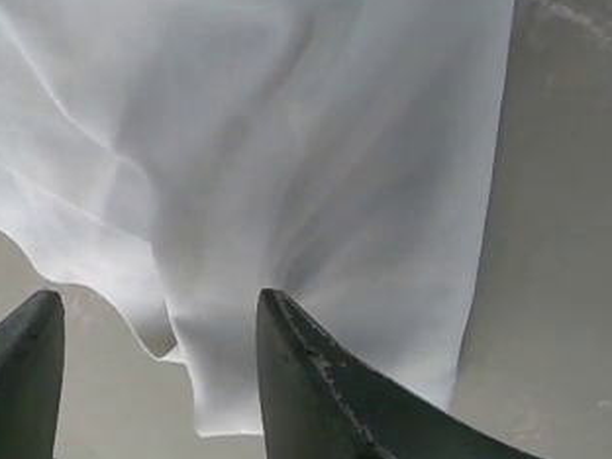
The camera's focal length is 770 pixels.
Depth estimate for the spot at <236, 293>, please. 0.167 m
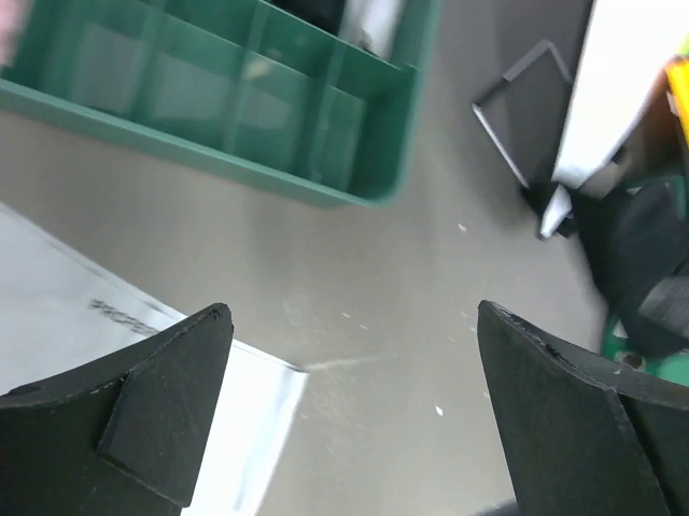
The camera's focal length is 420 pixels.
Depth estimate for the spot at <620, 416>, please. 0.068 m
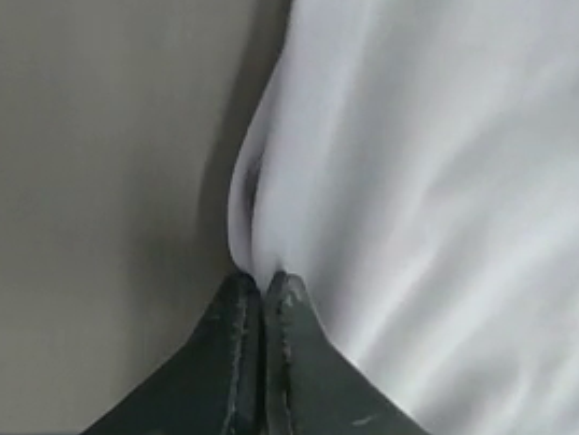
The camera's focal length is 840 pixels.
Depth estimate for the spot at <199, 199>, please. 0.145 m
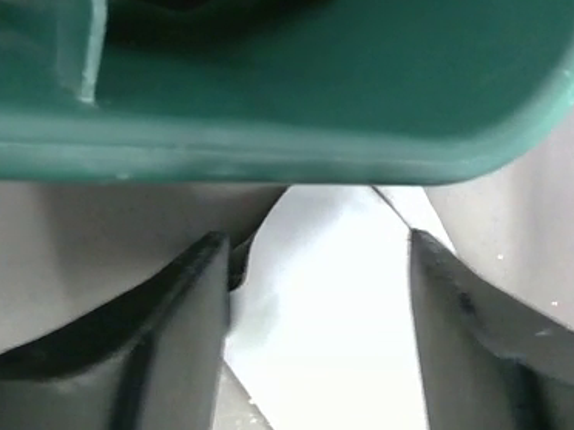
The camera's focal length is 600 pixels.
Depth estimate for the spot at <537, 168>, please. 0.209 m
